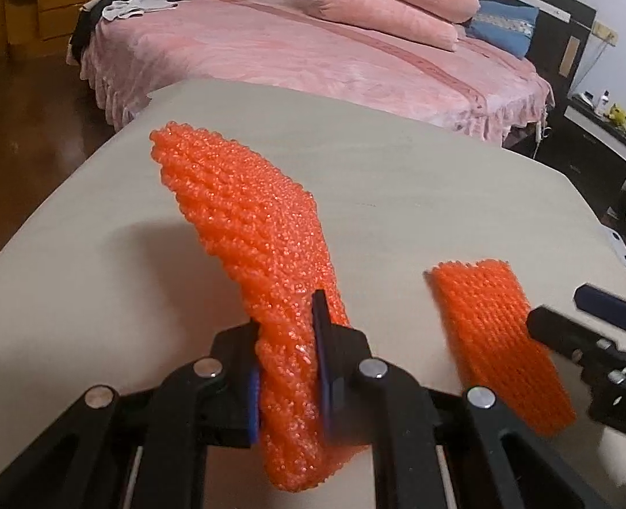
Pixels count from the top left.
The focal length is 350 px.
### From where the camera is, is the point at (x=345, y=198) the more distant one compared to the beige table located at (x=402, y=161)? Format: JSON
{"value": false}

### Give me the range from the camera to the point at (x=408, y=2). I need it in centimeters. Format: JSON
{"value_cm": 107.5}

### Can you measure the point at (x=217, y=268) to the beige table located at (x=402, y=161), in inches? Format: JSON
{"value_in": 8.8}

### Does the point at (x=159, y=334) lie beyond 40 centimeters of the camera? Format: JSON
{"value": false}

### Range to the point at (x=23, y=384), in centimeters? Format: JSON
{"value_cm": 12.3}

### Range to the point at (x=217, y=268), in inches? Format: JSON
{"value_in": 8.1}

